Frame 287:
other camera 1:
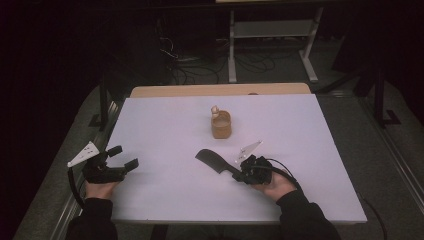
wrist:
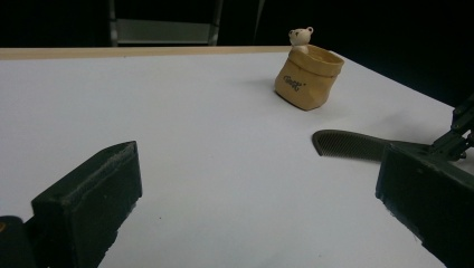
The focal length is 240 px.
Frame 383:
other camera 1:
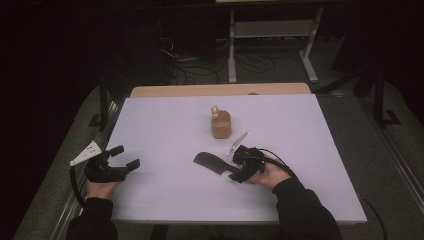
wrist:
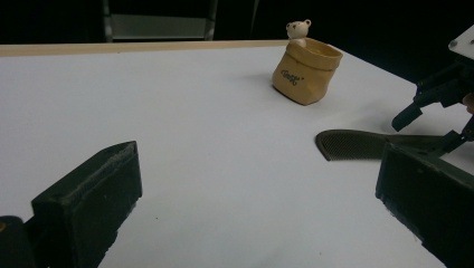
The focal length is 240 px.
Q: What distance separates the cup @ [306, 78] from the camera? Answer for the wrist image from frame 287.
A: The range from the camera to the cup @ [306, 78] is 33.9 cm.
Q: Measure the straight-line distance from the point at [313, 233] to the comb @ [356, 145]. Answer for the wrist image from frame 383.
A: Straight-line distance, the point at [313, 233] to the comb @ [356, 145]: 15.7 cm.
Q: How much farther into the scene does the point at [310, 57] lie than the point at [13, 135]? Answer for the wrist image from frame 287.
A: The offset in depth of the point at [310, 57] relative to the point at [13, 135] is 11.7 cm.
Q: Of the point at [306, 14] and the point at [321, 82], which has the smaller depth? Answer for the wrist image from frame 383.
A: When the point at [306, 14] and the point at [321, 82] are compared by distance to the camera, the closer is the point at [321, 82].
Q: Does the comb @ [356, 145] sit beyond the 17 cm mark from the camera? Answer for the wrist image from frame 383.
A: yes
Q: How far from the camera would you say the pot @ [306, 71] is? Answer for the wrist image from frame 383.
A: The depth of the pot @ [306, 71] is 33.2 cm.
